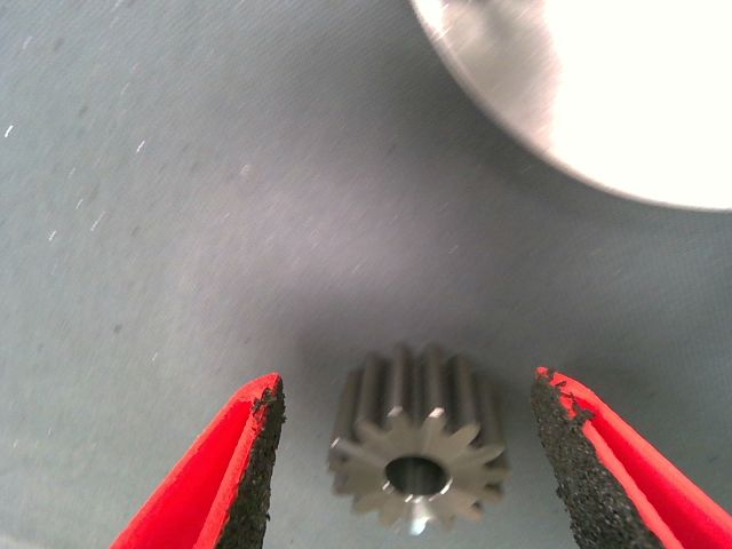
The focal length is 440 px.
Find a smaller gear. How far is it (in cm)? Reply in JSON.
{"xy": [419, 452], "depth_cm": 9.6}
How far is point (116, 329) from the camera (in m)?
0.119
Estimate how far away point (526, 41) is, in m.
0.074
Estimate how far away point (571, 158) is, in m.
0.081
